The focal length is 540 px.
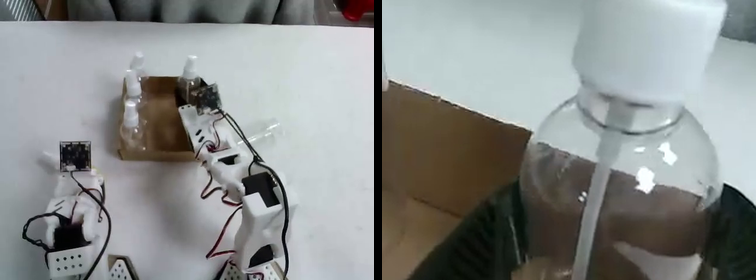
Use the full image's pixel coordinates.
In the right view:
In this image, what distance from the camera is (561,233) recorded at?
0.389 ft

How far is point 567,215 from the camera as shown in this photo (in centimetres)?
11.6

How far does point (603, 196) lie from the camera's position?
0.366 feet

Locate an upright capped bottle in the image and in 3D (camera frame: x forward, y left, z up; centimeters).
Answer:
[624,191], at (11.1, -1.1, -1.0)

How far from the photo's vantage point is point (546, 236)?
12.1 cm

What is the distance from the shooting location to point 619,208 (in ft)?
0.368

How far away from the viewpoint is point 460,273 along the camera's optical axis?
0.340 feet
